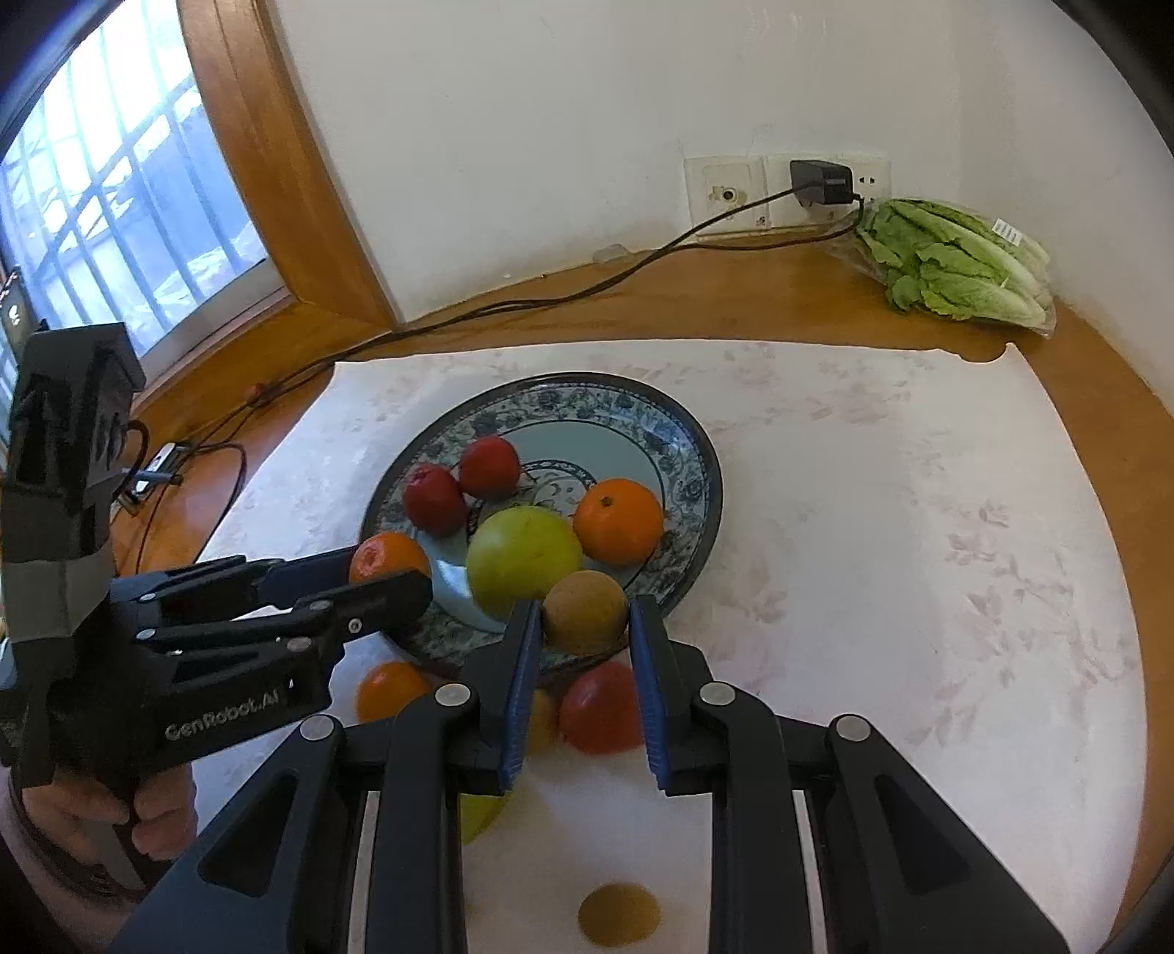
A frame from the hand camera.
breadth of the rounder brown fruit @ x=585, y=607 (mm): 22
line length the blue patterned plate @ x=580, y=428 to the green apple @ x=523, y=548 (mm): 107
